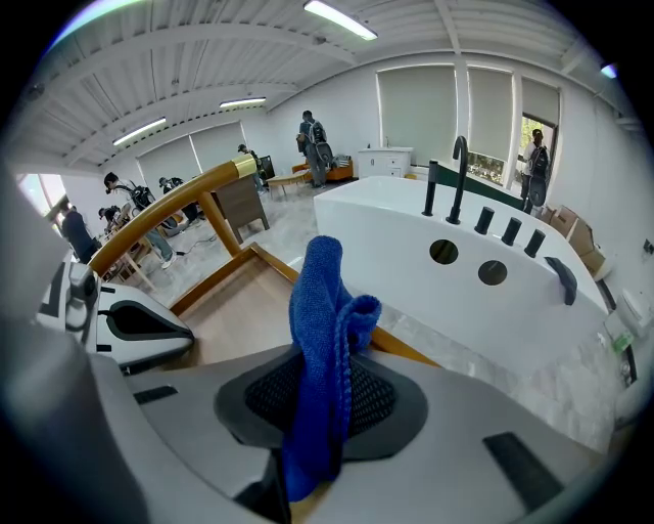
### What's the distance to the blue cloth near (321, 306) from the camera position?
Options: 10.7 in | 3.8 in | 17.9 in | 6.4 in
3.8 in

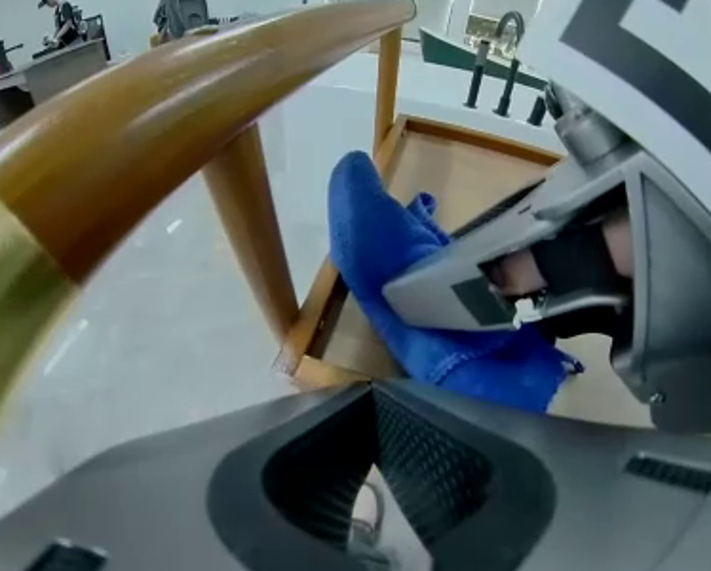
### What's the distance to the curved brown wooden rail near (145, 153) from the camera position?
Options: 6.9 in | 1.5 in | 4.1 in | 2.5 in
1.5 in

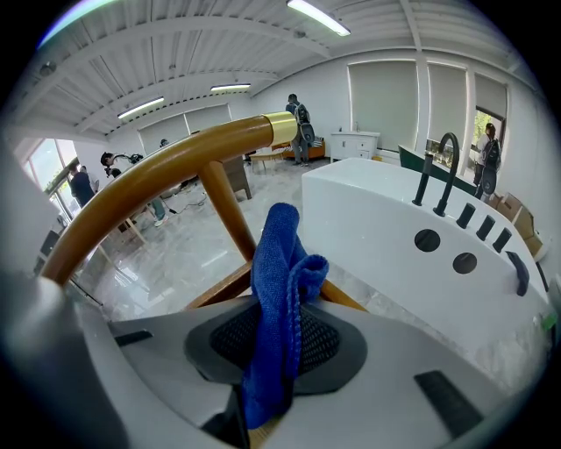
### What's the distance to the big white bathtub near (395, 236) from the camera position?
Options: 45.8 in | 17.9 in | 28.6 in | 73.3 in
17.9 in

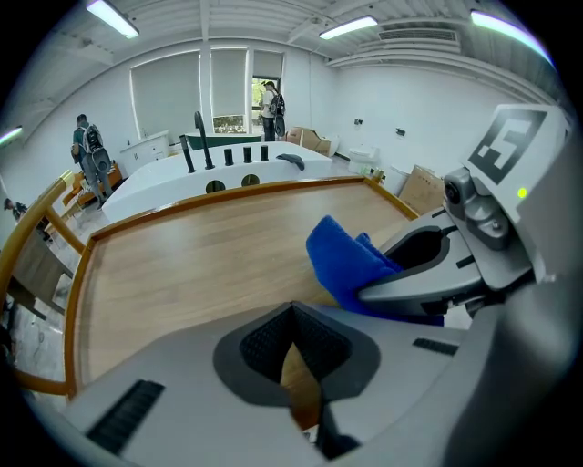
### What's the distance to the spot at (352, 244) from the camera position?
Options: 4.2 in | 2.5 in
4.2 in

